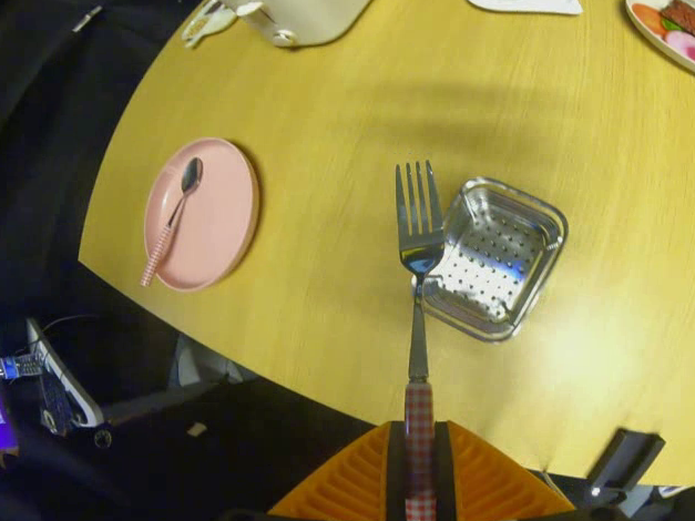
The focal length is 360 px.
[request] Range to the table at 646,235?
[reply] about 9.1 inches
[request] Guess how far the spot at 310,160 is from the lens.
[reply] about 14.8 inches
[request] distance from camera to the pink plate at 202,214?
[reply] about 17.1 inches
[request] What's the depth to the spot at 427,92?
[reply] about 12.9 inches
